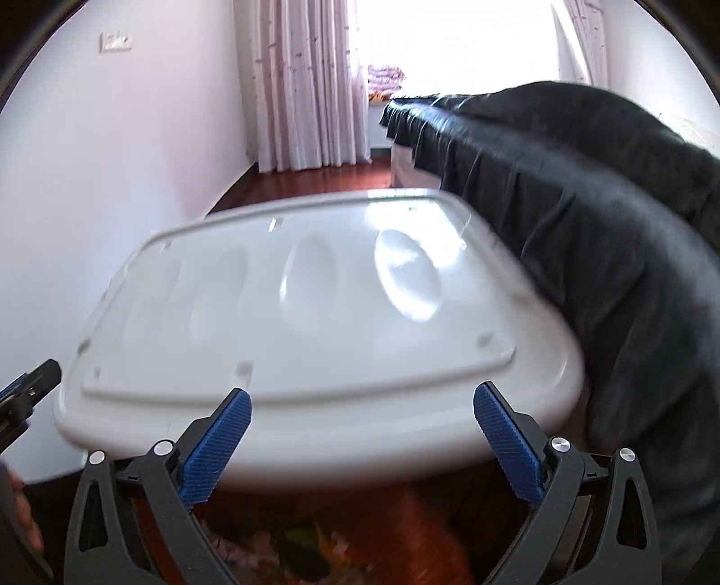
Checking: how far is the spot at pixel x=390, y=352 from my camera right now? 9.4 in
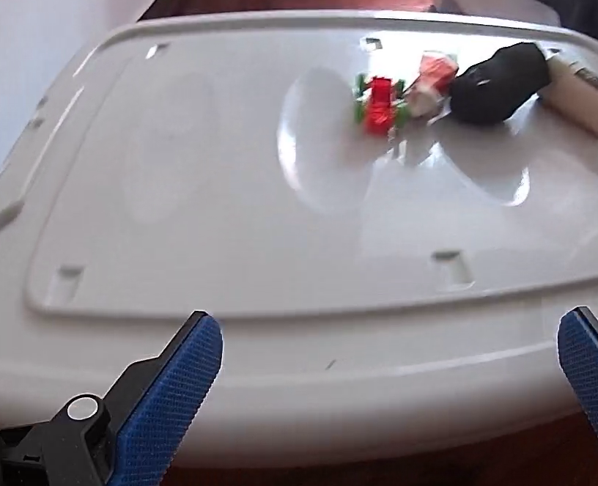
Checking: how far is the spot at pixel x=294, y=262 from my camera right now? 9.9 in
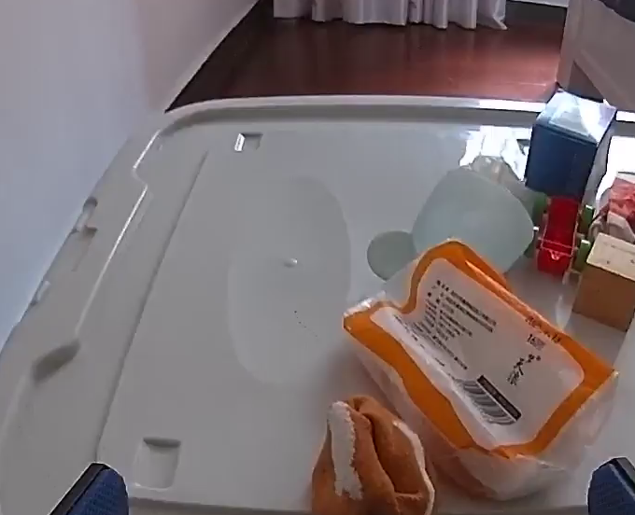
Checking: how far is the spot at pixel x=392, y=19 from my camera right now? 73.8 in
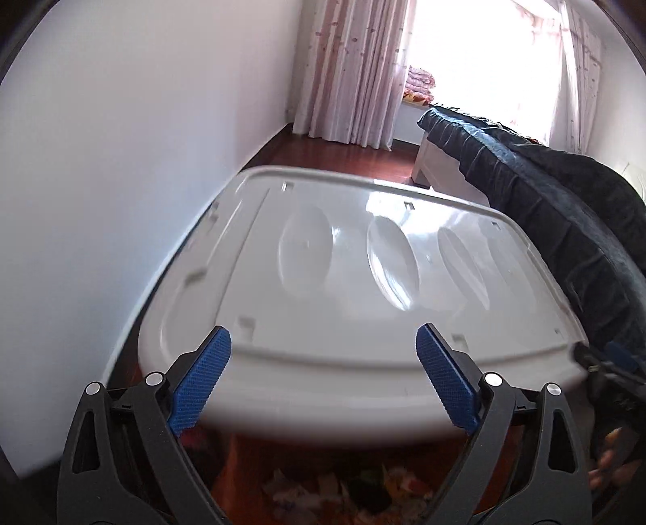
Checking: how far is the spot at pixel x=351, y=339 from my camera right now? 8.9 in
